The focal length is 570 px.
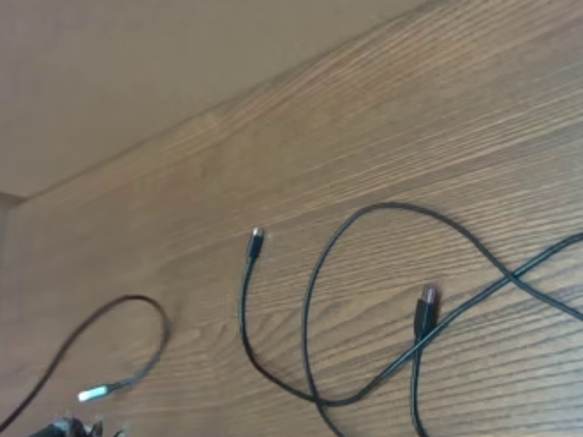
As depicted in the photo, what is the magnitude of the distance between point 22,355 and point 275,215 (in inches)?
19.81

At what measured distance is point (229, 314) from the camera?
1.971ft

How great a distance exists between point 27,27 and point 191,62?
14.6 centimetres

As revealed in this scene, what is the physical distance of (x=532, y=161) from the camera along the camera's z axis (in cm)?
41.4

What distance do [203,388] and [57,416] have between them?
11.11 inches

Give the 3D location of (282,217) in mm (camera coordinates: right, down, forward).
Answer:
(-7, -1, 580)

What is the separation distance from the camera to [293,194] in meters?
0.58

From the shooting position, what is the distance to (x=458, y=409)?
1.348ft

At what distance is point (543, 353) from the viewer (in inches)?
14.87

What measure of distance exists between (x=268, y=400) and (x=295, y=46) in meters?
0.35

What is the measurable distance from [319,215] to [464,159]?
153 mm

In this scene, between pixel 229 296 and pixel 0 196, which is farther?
pixel 0 196

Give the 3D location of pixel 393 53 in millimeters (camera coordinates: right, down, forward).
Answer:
(96, -153, 531)

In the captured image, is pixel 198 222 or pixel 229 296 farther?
pixel 198 222

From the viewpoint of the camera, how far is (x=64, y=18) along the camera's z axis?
557mm

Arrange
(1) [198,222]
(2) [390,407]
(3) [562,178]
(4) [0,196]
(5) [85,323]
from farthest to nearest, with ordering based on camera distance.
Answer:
(4) [0,196]
(5) [85,323]
(1) [198,222]
(2) [390,407]
(3) [562,178]

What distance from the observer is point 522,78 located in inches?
17.15

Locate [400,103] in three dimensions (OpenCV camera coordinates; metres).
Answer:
(0.099, -0.104, 0.512)

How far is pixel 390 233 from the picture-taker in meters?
0.49

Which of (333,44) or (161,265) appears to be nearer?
(333,44)

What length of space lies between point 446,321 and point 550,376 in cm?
8.9

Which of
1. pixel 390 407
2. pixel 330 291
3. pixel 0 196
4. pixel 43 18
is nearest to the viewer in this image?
pixel 390 407

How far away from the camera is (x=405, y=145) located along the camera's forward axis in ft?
1.63
